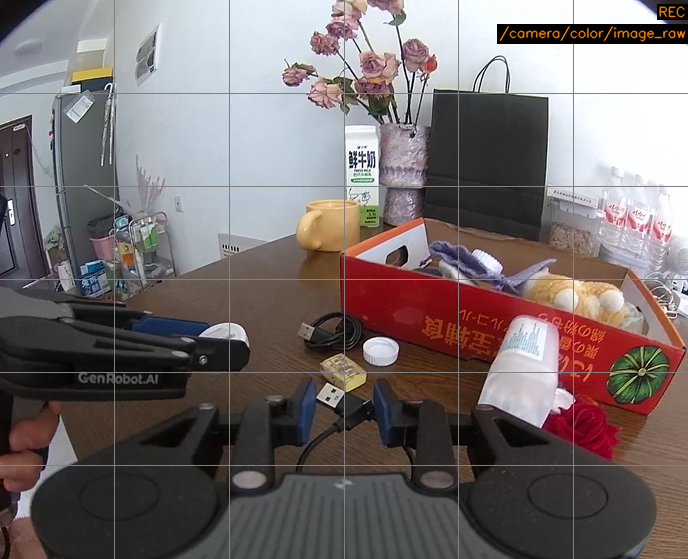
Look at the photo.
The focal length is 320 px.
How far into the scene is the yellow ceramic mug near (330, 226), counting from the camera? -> 51.8 cm.
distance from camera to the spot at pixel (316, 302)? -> 36.9 cm.
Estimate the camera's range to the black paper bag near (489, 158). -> 53.6 cm.
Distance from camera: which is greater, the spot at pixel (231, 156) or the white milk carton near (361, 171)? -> The spot at pixel (231, 156).
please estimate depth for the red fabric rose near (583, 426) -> 14.8 cm.
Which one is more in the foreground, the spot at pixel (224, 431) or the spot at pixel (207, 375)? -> The spot at pixel (224, 431).
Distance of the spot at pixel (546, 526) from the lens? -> 3.7 cm.
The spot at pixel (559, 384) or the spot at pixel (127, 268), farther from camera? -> The spot at pixel (127, 268).
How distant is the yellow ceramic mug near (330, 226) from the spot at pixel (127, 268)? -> 177.5 cm.
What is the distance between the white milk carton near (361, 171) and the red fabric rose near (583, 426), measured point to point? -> 63.8 cm.
